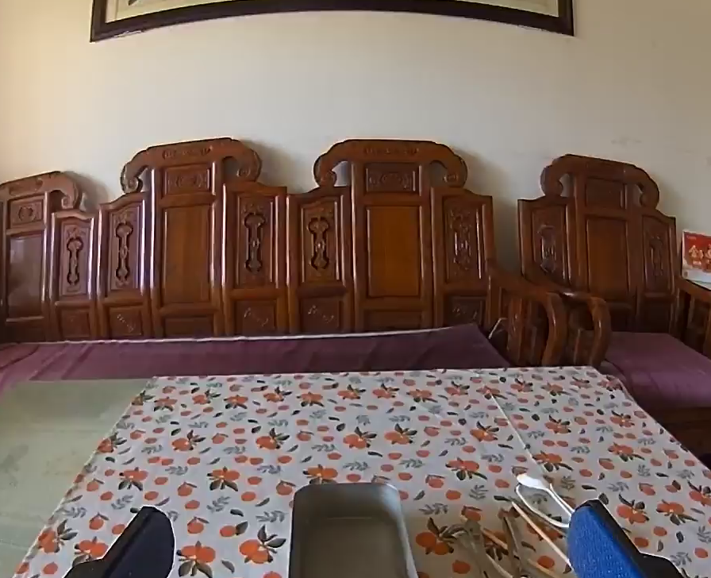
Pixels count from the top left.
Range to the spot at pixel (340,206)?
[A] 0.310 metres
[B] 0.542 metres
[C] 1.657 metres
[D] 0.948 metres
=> C
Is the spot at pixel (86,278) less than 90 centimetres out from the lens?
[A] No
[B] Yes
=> A
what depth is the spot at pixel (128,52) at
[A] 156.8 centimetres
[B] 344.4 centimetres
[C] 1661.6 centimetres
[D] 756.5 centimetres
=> A
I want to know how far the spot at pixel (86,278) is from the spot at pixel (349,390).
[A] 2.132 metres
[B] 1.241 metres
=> B
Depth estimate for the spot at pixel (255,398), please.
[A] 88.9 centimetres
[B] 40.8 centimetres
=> A
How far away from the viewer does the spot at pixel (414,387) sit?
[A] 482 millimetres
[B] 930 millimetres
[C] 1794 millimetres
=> B
